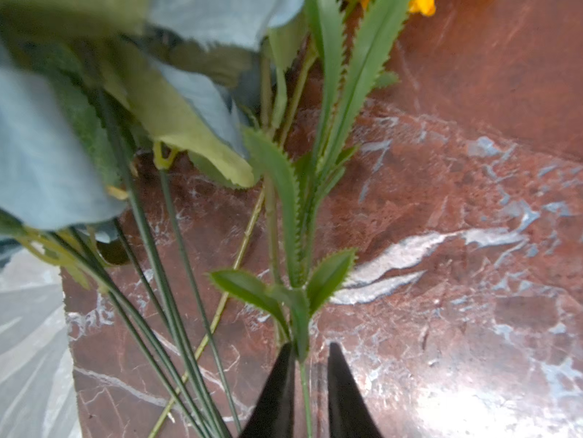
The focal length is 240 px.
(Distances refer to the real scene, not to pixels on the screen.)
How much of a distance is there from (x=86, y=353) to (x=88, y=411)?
48 mm

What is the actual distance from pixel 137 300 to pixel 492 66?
0.219 meters

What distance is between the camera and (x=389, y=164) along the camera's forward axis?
10.1 cm

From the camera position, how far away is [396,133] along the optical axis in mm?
99

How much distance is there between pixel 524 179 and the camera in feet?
0.274

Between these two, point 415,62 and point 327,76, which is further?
point 415,62

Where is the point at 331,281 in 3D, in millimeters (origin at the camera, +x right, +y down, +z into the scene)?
(14, 19, 82)

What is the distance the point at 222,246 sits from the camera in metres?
0.139

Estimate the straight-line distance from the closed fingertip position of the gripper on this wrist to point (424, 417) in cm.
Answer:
6.5

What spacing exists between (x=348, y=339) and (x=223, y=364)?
0.079 metres

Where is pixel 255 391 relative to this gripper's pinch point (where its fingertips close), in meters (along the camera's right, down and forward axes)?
(-0.027, 0.041, 0.048)

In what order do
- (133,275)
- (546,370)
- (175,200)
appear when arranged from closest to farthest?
(546,370) < (175,200) < (133,275)

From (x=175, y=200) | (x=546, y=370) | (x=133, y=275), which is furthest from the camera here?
(x=133, y=275)

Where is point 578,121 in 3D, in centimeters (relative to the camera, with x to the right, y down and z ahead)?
(9.9, -3.1, 7.6)

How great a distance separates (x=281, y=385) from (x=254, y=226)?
0.073 metres

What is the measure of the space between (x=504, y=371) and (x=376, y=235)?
72 millimetres

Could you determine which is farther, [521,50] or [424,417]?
[424,417]

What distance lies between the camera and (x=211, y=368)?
0.500ft

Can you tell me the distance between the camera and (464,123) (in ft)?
0.292

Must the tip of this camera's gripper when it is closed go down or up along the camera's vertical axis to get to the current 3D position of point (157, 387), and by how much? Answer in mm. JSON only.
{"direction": "down", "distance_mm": 55}

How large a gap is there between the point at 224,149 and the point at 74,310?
199 mm

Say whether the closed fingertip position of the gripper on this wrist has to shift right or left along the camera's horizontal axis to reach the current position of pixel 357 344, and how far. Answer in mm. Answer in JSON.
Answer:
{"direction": "right", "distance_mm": 25}

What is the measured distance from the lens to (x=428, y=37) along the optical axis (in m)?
0.090

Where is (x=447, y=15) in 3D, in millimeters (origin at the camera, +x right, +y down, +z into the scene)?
(59, -71, 87)

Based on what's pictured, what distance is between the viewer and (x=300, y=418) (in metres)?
0.133

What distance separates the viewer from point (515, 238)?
8.7 cm

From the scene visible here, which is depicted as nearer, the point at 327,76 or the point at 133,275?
the point at 327,76
